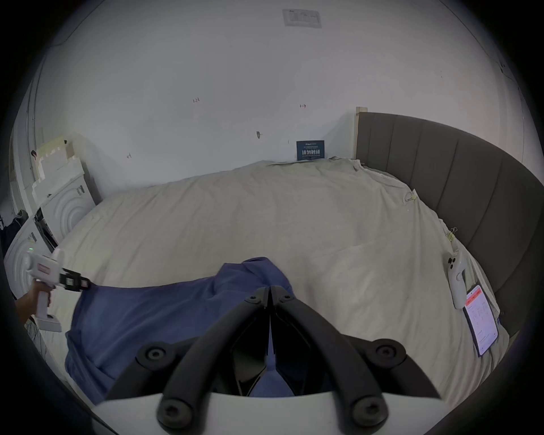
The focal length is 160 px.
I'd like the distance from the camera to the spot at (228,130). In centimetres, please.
83.7cm.
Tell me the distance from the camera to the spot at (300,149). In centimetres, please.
92.6cm.
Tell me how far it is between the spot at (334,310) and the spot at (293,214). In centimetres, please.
27.3cm.
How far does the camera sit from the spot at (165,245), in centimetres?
38.5cm.
